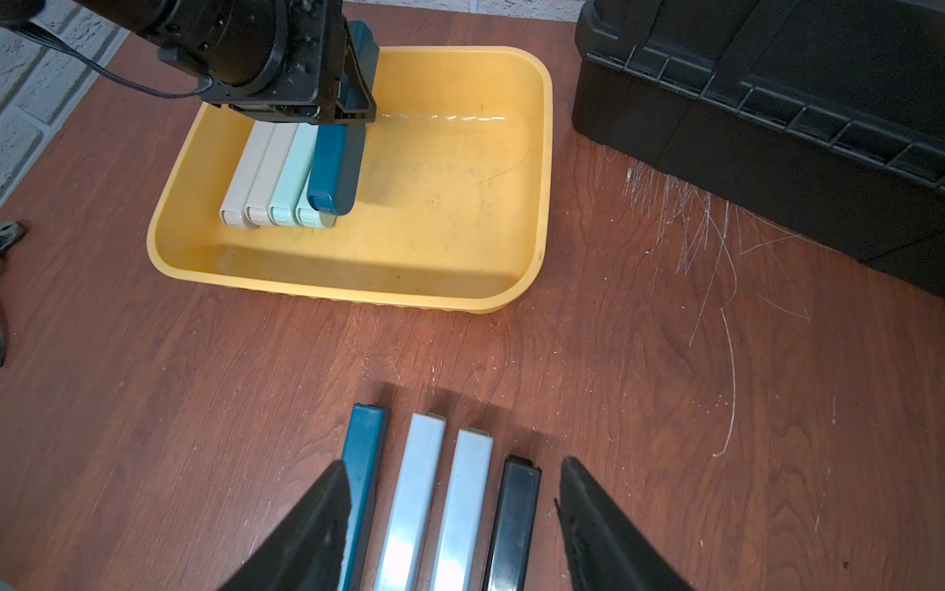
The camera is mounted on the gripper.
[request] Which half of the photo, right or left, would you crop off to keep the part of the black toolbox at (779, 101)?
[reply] left
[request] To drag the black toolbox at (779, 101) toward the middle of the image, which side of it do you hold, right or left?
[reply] left
